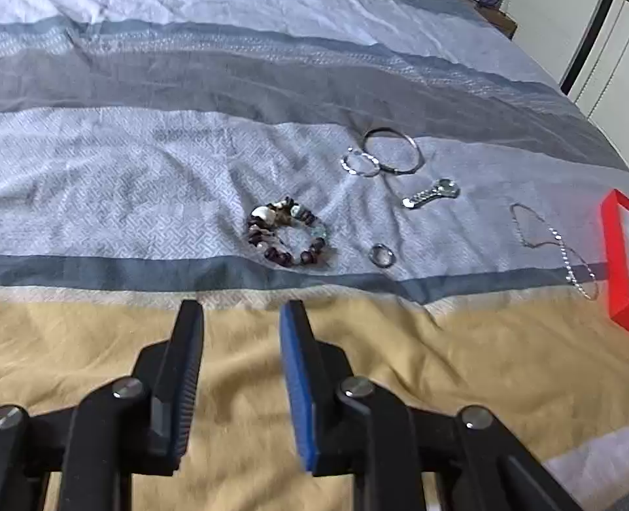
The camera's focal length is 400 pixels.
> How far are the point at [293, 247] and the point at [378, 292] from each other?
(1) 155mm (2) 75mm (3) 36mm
(2) 75mm
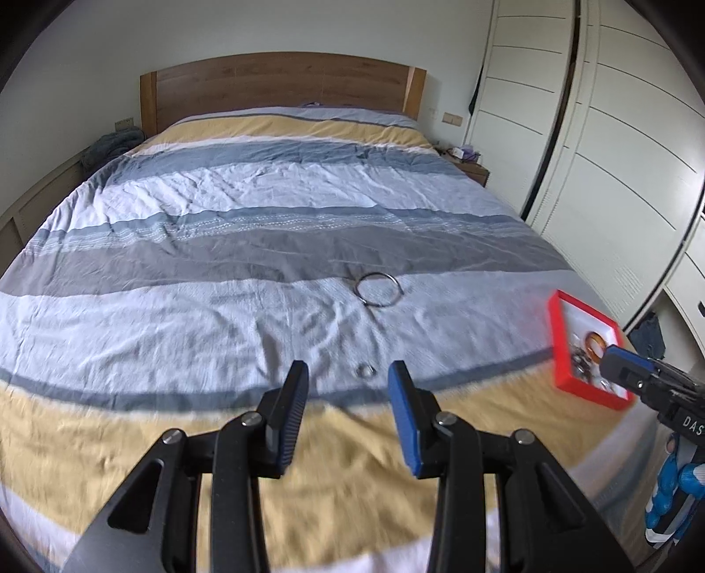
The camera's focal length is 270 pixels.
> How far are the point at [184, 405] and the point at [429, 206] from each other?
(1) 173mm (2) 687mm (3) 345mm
(2) 687mm
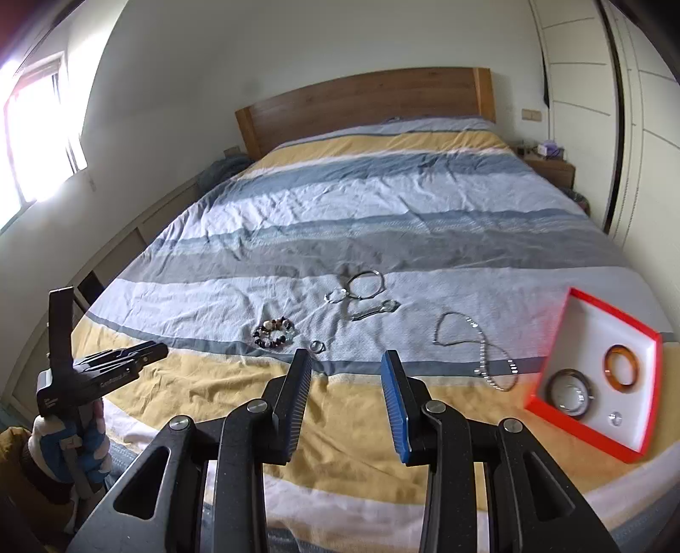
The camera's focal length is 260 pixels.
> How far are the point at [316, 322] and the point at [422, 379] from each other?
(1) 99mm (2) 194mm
(2) 194mm
